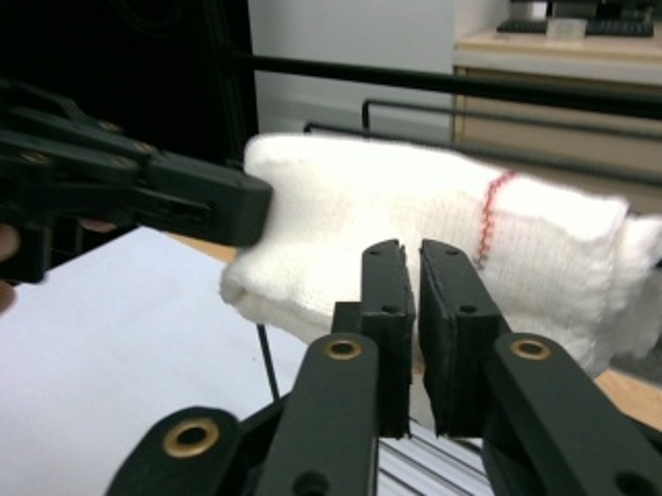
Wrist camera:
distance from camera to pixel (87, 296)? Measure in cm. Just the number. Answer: 57.6
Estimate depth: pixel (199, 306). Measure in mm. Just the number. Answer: 539
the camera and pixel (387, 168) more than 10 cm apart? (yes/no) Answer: Yes.
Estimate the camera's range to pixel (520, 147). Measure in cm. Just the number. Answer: 133.0
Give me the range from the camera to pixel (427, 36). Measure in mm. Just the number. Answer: 1306
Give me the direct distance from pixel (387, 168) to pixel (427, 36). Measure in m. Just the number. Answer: 1.334
